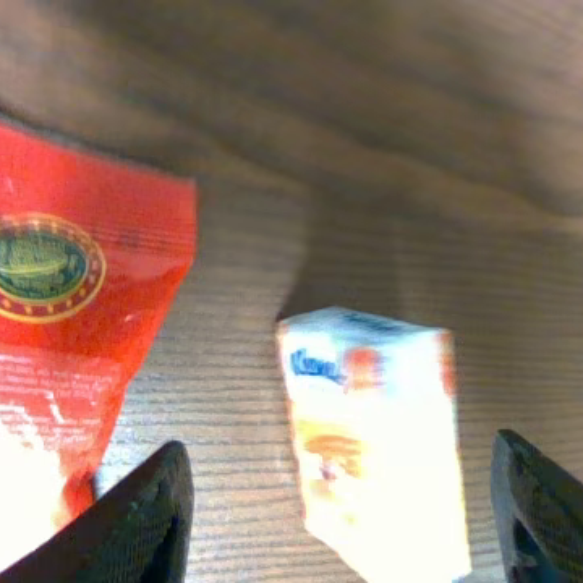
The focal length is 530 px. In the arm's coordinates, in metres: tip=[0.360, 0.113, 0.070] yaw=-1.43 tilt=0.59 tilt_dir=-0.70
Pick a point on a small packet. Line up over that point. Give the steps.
Small packet: at (365, 363)
Where the gripper would land: (218, 389)
Error right in the image ≈ 0.023 m
Error up in the image ≈ 0.015 m
Image right, in the arm's axes = (cos(yaw), sin(yaw)) = (cos(-1.43), sin(-1.43)) = (0.140, -0.990)
Image up, in the arm's axes = (-sin(yaw), cos(yaw)) = (0.990, 0.140)
Move = error right * image right + error up * image up = 0.023 * (0.140, -0.990) + 0.015 * (0.990, 0.140) = (0.018, -0.021) m
New position = tip + move = (0.360, 0.113) + (0.018, -0.021) = (0.378, 0.092) m
Length of the move = sqrt(0.018^2 + (-0.021)^2) = 0.028 m
Already lined up (within 0.02 m)? 0.028 >= 0.02, so no
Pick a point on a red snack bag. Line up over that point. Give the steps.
Red snack bag: at (5, 242)
Where the gripper would land: (218, 389)
Error right in the image ≈ -0.054 m
Error up in the image ≈ 0.044 m
Image right, in the arm's axes = (cos(yaw), sin(yaw)) = (cos(-1.43), sin(-1.43)) = (0.140, -0.990)
Image up, in the arm's axes = (-sin(yaw), cos(yaw)) = (0.990, 0.140)
Move = error right * image right + error up * image up = -0.054 * (0.140, -0.990) + 0.044 * (0.990, 0.140) = (0.036, 0.060) m
New position = tip + move = (0.360, 0.113) + (0.036, 0.060) = (0.396, 0.173) m
Length of the move = sqrt(0.036^2 + 0.060^2) = 0.070 m
Already lined up (within 0.02 m)? 0.070 >= 0.02, so no
